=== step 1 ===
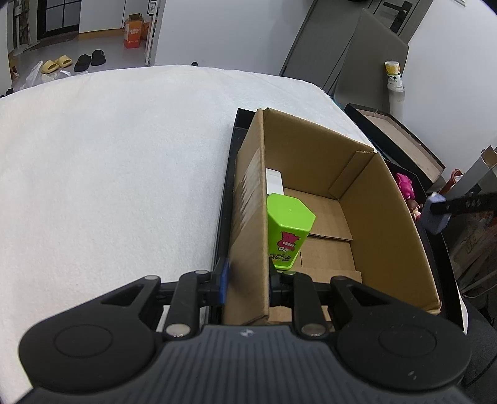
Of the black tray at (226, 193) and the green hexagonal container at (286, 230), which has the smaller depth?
The green hexagonal container.
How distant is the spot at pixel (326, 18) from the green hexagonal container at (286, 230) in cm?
153.7 centimetres.
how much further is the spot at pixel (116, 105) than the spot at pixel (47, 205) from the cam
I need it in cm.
12.1 centimetres.
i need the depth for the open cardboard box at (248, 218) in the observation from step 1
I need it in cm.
14.8 centimetres.
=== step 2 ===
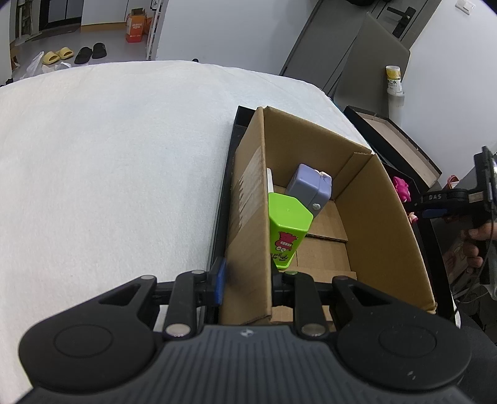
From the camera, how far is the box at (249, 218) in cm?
15.1 centimetres.
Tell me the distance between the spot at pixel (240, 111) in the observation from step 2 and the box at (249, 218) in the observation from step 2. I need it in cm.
25.1 centimetres.
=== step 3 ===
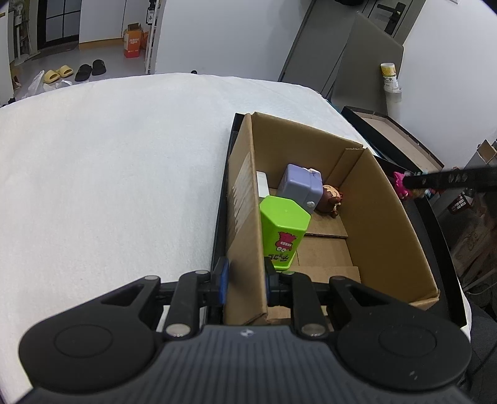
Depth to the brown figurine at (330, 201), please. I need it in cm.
26.6 centimetres.
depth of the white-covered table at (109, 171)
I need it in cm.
25.1 centimetres.
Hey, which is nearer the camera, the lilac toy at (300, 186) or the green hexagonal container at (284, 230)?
The green hexagonal container.
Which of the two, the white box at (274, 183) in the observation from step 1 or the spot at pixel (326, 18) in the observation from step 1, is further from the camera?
The spot at pixel (326, 18) in the observation from step 1.
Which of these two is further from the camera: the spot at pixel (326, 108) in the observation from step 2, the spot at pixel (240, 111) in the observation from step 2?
The spot at pixel (326, 108) in the observation from step 2.
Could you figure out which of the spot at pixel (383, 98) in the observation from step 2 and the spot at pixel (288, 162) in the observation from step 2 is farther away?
The spot at pixel (383, 98) in the observation from step 2.
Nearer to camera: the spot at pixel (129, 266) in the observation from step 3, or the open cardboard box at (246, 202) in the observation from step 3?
The open cardboard box at (246, 202) in the observation from step 3.
